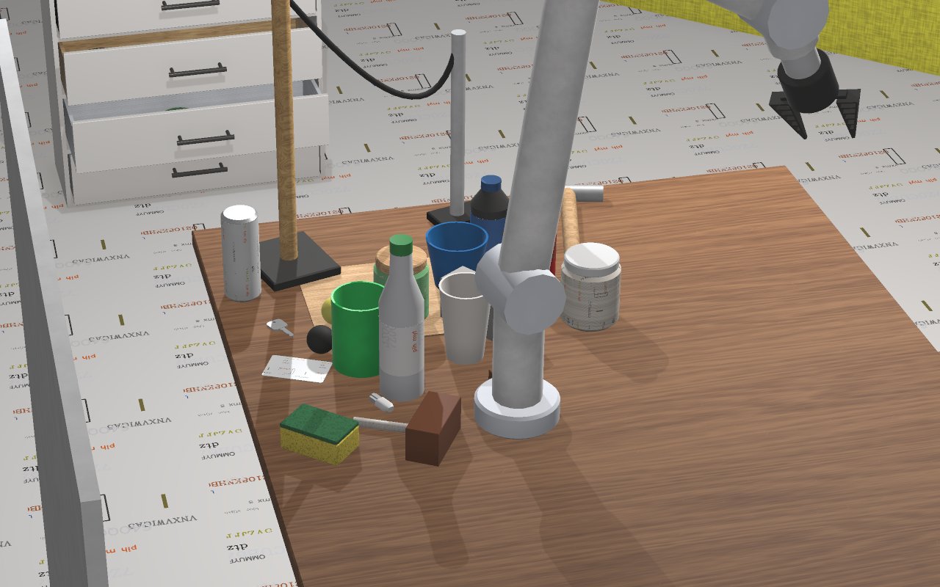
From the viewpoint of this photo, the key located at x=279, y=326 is 3.20 m away.
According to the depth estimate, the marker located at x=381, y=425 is 2.97 m from the camera.
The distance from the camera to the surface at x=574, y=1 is 2.70 m.
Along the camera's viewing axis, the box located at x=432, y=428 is 2.89 m out.
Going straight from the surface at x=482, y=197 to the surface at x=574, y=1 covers 0.66 m.
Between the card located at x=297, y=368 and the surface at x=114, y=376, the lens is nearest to the card located at x=297, y=368.
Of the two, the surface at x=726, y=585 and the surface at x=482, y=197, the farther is the surface at x=482, y=197.
